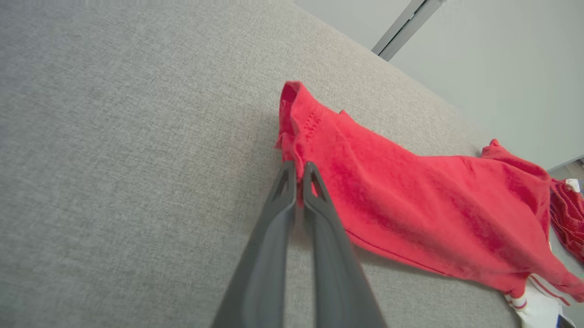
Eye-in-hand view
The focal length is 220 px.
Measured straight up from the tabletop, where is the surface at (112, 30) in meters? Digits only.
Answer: 0.00
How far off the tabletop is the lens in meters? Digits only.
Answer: 0.14
